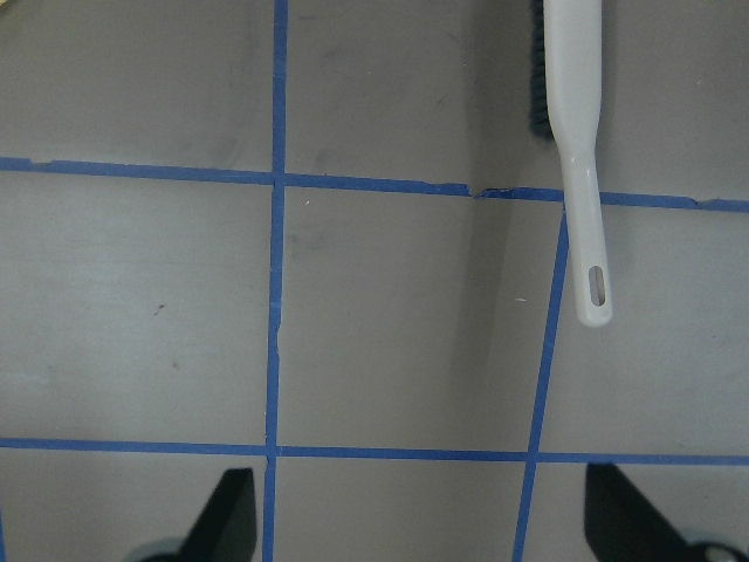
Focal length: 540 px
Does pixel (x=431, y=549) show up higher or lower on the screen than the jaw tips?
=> Lower.
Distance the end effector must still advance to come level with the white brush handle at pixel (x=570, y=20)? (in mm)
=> 230 mm.
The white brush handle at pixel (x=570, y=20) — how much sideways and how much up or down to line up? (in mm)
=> Right by 120 mm / up by 217 mm.
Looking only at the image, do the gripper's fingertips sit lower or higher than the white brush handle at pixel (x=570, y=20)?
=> Lower.
